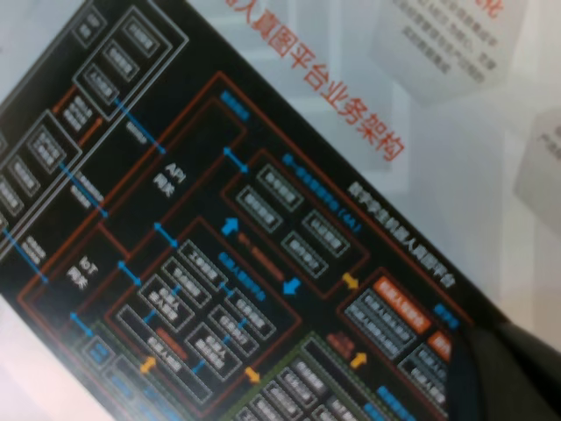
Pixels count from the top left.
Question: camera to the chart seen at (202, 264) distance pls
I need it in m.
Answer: 0.138 meters

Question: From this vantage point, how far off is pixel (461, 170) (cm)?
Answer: 12.9 centimeters

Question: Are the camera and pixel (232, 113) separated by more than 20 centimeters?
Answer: no

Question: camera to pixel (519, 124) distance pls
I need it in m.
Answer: 0.126 meters

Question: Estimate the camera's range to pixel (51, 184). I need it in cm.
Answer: 14.5 centimeters

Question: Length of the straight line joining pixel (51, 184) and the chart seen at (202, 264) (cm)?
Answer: 4.7 centimeters

